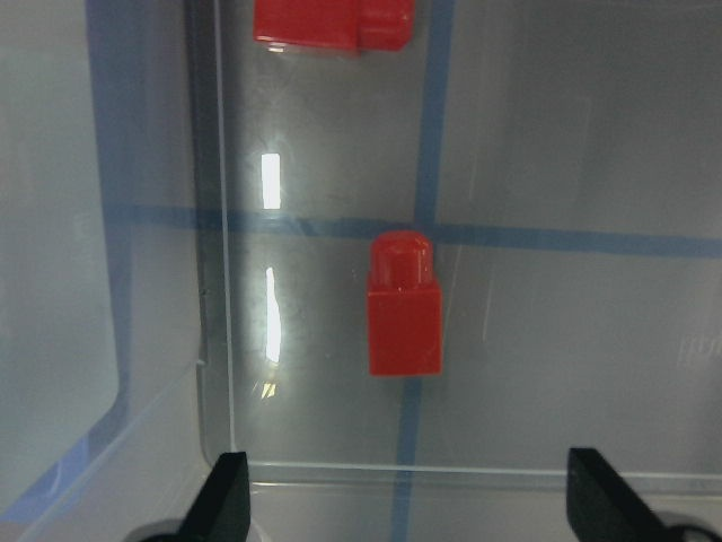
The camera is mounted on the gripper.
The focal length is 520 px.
What is the direct line distance between the red block at x=404, y=305 and the spot at x=195, y=41, in cm? No need to be exact. Return JSON. -> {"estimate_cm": 14}
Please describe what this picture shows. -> The picture shows a view from above, past two black gripper fingertips, of red objects inside a clear-sided container over a grey surface.
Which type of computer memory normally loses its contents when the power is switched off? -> RAM (random-access memory)
how far away is the spot at x=489, y=164 from the spot at x=333, y=19
I need it in cm. No need to be exact. Return JSON. -> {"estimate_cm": 9}
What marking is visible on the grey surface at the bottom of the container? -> Crossing blue lines
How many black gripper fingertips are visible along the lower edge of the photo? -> Two
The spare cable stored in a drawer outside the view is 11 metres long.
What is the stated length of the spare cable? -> 11 metres
Please tell me the depth of the spot at x=308, y=237 as seen from the camera. I need it in cm. No need to be exact. Return JSON. -> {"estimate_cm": 25}
